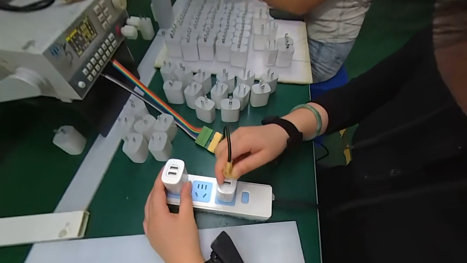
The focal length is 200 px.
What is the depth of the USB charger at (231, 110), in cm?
44.6
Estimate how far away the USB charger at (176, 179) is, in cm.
33.3
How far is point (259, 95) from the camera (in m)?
0.458
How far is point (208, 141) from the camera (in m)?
0.414
